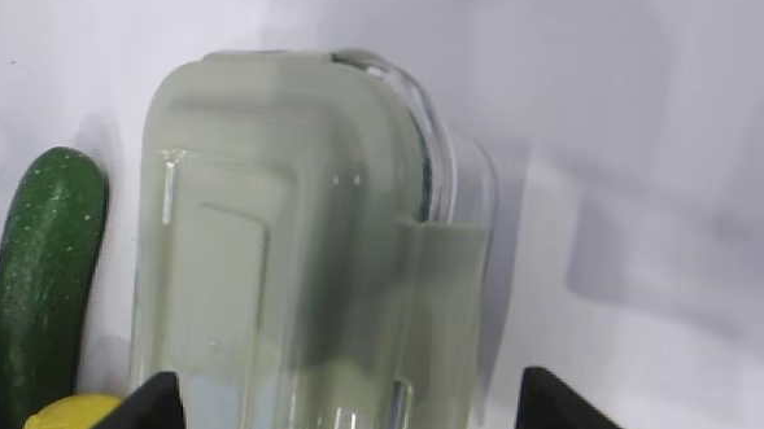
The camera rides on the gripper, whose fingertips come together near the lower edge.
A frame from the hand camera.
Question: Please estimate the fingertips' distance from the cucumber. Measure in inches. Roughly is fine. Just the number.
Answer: 9

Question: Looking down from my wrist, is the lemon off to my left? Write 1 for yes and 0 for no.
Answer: 1

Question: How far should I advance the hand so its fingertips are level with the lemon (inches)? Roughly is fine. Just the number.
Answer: 5

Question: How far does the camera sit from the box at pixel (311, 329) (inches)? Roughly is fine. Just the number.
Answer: 5

